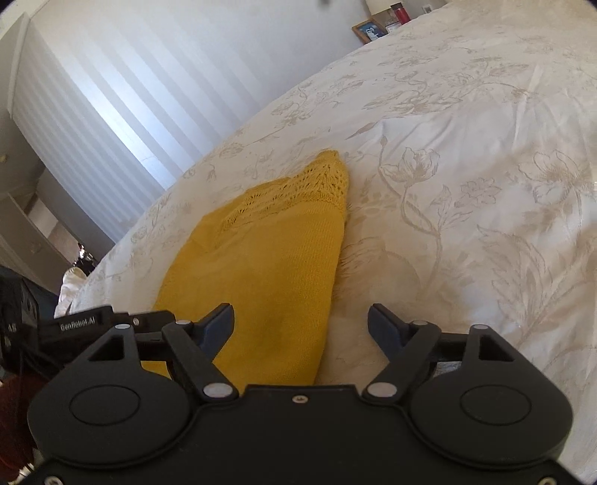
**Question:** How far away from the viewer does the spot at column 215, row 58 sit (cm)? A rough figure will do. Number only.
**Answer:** 108

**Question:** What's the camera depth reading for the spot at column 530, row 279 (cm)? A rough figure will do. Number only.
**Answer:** 10

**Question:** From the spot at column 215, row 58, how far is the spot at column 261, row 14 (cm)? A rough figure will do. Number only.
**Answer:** 35

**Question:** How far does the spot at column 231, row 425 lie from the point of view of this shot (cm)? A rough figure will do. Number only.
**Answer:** 5

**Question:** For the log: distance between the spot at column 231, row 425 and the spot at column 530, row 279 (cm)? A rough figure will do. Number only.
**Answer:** 14

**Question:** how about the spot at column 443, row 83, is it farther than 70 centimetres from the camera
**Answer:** no

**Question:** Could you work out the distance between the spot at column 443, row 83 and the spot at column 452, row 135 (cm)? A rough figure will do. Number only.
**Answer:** 14

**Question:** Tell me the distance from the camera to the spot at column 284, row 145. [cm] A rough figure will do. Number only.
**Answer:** 46

